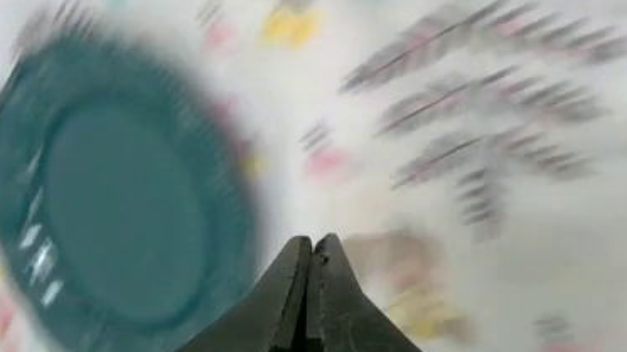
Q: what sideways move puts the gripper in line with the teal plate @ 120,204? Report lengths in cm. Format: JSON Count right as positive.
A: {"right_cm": -11.4}
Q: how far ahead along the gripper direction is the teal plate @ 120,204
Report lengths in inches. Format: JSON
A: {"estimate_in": 5.4}
